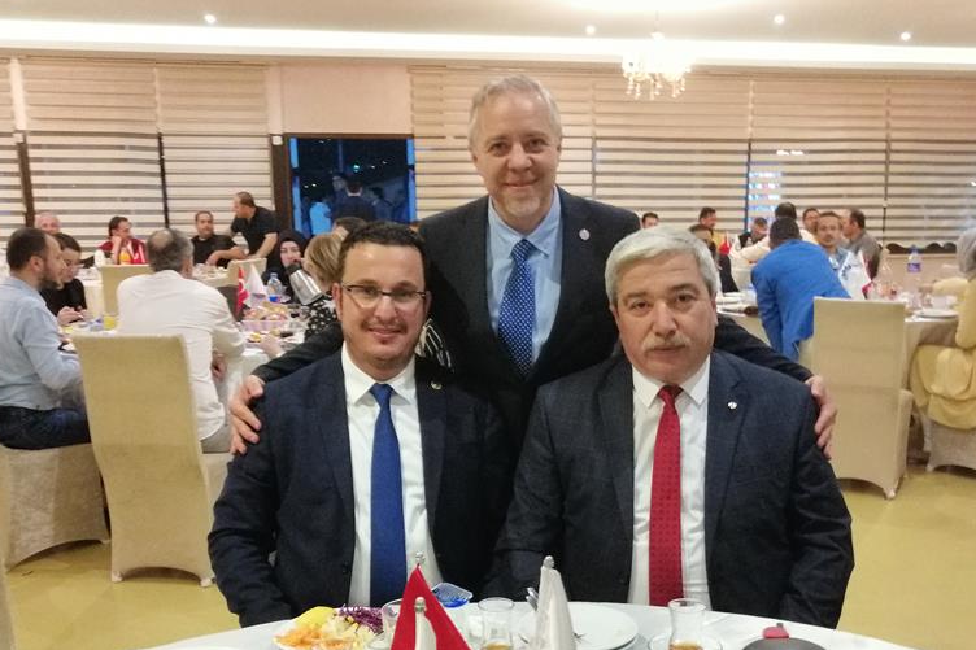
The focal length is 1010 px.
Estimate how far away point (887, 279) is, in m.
6.595
